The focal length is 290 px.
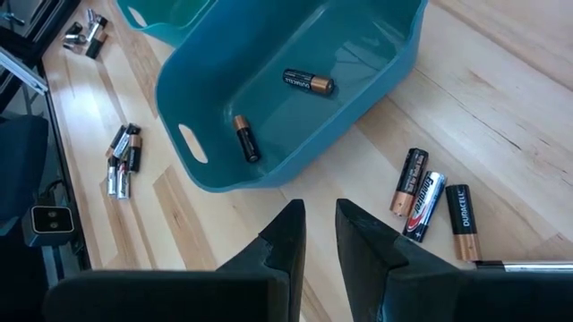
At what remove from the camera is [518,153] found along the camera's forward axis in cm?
18.9

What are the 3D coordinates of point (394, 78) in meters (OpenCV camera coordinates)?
(0.077, -0.064, 0.216)

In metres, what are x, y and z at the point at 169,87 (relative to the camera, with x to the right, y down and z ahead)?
(-0.109, -0.069, 0.261)

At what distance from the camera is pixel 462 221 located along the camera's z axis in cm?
18.6

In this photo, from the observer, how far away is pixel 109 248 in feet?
1.210

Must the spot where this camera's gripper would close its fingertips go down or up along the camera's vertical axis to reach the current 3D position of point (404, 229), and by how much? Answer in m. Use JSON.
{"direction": "down", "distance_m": 0.027}

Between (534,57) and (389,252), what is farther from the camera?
(534,57)

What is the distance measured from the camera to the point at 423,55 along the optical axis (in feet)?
0.762

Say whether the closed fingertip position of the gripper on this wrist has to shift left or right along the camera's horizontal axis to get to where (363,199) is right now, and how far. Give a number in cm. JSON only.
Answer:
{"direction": "right", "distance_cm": 4.7}

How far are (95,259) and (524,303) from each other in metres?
0.458

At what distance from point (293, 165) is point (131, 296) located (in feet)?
0.635

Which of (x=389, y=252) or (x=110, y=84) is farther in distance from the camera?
(x=110, y=84)

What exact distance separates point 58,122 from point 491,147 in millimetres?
636

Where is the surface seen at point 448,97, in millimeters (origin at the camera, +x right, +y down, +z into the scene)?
(118, -50, 217)

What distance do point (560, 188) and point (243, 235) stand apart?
0.238m

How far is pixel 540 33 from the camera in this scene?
198mm

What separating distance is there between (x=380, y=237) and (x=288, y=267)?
0.027m

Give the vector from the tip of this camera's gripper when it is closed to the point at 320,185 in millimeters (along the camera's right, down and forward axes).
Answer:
(15, 0, 141)

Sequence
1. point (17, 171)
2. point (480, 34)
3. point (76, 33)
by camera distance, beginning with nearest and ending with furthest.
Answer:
1. point (480, 34)
2. point (76, 33)
3. point (17, 171)

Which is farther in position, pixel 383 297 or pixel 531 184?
pixel 531 184

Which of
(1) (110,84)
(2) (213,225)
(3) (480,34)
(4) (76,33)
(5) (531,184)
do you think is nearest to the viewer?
(5) (531,184)

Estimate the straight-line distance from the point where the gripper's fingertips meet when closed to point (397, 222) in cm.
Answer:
12.8

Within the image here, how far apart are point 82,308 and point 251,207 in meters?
0.245

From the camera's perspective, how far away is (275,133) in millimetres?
280

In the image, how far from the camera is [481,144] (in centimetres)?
20.0

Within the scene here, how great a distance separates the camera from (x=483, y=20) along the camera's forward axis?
0.712 ft

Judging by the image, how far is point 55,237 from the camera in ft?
1.239
